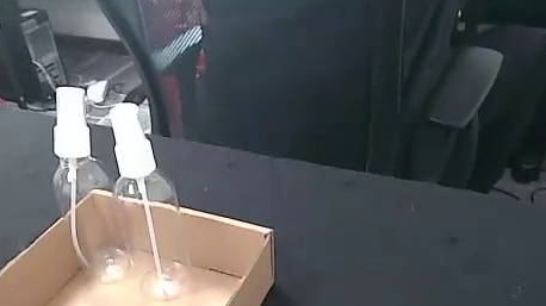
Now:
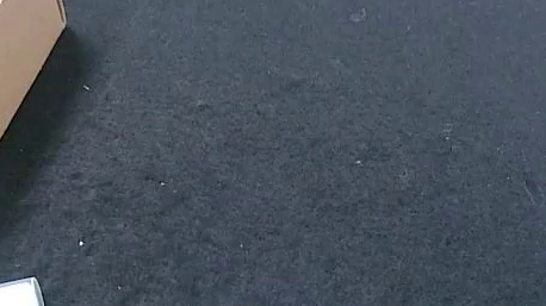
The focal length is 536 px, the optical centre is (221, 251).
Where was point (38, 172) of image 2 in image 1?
out of view
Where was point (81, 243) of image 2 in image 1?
out of view
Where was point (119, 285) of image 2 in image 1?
out of view
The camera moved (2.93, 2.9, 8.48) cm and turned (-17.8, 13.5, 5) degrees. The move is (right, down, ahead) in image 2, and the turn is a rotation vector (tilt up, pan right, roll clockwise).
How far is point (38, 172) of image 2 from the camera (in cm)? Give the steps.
Match in image 1: out of view, so can't triangulate
Depth by eye ≈ 25.3 cm
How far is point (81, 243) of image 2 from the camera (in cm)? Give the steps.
Match in image 1: out of view, so can't triangulate
Depth by eye ≈ 23.5 cm
